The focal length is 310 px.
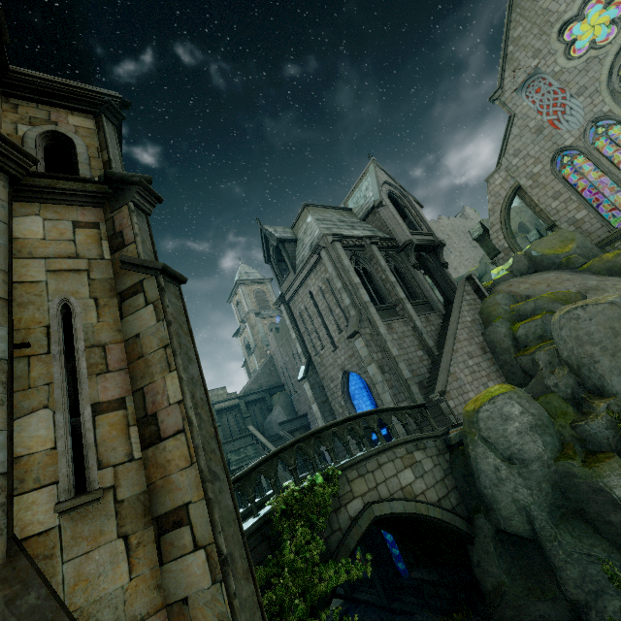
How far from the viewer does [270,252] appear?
26062 mm

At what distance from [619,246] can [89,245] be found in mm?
27934

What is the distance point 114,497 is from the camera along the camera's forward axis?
162 inches

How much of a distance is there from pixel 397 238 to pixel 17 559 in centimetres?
2355

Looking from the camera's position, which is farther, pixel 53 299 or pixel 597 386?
pixel 597 386

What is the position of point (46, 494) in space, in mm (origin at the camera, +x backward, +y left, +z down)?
(-3840, 3270, 2274)

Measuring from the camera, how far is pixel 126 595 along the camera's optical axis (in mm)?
3691

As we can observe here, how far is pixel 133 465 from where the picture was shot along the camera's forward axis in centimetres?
438

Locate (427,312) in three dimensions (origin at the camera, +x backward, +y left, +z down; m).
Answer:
(-20.91, -7.87, 0.16)

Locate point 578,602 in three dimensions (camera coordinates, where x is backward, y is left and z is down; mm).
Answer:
(-8070, -6973, 7579)

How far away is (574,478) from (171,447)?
10.6m

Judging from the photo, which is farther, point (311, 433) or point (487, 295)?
point (487, 295)

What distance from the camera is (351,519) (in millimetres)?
8555

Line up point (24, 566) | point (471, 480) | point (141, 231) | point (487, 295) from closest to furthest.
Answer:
1. point (24, 566)
2. point (141, 231)
3. point (471, 480)
4. point (487, 295)

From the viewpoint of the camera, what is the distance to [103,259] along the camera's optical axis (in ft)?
19.1

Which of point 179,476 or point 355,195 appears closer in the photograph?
point 179,476

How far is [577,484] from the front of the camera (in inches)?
338

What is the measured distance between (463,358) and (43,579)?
53.4 ft

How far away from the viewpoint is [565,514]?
880 cm

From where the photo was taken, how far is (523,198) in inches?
958

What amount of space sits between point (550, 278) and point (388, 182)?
571 inches

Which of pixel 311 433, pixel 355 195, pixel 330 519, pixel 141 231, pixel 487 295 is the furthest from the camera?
pixel 355 195

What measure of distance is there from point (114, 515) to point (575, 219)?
95.0 feet
